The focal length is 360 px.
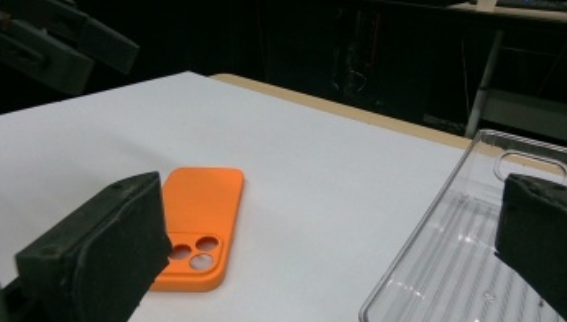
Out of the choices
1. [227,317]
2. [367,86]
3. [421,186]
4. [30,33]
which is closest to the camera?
[30,33]

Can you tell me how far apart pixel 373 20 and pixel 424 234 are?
2026 millimetres

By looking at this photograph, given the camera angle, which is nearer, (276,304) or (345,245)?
(276,304)

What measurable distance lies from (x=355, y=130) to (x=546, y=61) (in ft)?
5.336

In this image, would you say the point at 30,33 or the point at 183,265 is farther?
the point at 183,265

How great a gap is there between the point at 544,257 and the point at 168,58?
1.333 meters

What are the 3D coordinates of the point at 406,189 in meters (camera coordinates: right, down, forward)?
(0.128, 0.030, 0.364)

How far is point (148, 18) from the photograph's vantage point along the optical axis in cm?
114.9

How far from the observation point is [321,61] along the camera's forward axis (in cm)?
172.0

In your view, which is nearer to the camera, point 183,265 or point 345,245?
point 183,265

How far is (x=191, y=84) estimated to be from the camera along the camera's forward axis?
0.651m

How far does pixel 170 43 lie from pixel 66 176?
38.95 inches

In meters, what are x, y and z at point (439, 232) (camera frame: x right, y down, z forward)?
(0.135, 0.062, 0.302)

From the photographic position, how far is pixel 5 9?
0.240 metres

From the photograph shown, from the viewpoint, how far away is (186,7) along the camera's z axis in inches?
50.49

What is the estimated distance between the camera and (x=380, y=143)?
1.501 feet

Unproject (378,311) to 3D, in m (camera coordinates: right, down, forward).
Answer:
(0.045, 0.071, 0.166)

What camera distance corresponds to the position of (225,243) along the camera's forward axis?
0.275 meters

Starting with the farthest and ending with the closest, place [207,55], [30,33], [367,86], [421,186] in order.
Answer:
1. [367,86]
2. [207,55]
3. [421,186]
4. [30,33]

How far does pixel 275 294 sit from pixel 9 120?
0.462 metres

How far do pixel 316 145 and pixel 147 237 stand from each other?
38.2cm

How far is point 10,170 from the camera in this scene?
38.3 centimetres

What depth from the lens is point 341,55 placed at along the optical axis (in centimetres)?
197.7
